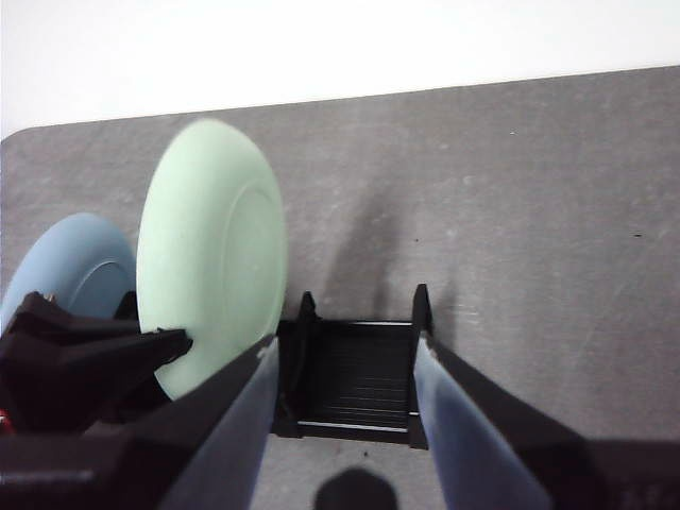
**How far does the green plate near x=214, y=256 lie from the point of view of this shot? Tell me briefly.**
Looks like 29.6 centimeters.

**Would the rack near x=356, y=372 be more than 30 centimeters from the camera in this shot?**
Yes

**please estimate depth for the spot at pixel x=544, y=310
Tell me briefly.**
Somewhere near 46.4 centimeters.

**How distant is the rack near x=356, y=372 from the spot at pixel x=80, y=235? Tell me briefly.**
They're about 27.3 centimeters apart.

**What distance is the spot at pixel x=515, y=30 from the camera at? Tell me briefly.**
63.8 centimeters.

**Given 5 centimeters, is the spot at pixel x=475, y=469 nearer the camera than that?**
No

